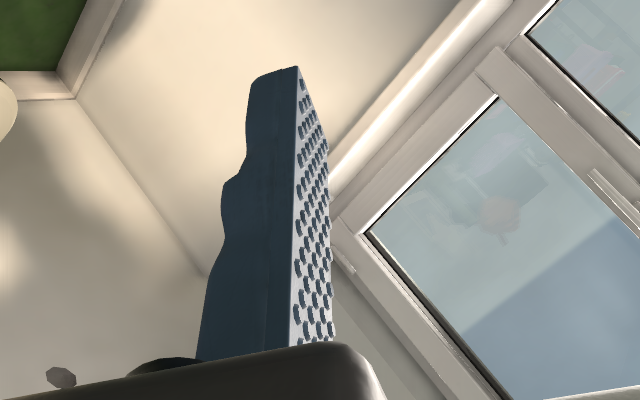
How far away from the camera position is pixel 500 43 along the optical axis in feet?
3.630

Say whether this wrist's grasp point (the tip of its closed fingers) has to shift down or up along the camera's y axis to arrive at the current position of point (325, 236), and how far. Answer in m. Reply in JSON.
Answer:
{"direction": "down", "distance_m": 0.029}

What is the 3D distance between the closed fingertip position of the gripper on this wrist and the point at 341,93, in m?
1.093

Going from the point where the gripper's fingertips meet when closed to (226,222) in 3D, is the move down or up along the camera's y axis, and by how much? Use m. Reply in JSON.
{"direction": "down", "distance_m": 0.026}

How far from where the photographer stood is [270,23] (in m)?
1.274

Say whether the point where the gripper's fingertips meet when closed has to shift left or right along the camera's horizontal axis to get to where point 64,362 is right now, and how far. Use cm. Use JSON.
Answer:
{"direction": "left", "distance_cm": 48.9}

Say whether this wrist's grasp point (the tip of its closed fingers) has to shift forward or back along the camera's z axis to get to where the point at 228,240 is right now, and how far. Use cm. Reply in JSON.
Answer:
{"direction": "back", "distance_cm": 4.0}

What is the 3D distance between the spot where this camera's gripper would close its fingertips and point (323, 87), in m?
1.115

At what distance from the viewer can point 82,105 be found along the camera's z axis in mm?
1663

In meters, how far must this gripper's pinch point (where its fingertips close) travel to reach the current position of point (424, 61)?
0.950

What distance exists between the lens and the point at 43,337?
1.152m

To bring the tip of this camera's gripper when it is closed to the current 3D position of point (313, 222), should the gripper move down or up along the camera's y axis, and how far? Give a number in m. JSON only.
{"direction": "down", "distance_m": 0.026}

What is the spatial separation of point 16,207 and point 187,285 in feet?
1.382

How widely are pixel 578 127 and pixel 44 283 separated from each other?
1.080 m

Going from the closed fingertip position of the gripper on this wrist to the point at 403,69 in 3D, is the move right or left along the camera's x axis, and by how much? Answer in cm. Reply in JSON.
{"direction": "right", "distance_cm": 15.0}

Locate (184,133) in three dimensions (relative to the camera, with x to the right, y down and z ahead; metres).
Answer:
(-0.334, -0.164, 1.468)

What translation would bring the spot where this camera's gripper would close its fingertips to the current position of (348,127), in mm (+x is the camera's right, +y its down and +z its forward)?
(59, -126, 1079)

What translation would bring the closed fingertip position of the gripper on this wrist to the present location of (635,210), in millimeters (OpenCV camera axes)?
(514, 39, 835)

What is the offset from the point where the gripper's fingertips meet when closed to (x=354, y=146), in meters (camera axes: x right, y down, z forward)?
(0.067, -0.081, 1.015)

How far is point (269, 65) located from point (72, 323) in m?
0.675
